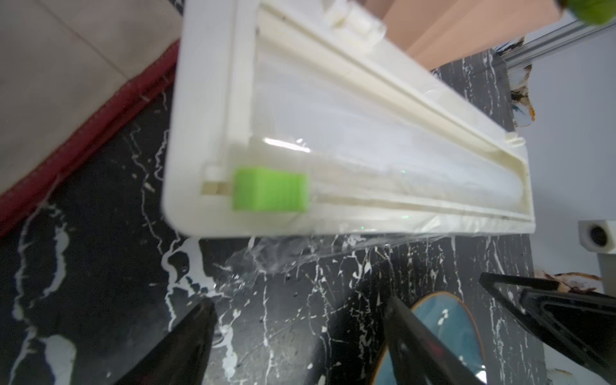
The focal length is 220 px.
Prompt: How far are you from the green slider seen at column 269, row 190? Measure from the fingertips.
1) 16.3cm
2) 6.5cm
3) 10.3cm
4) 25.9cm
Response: 2

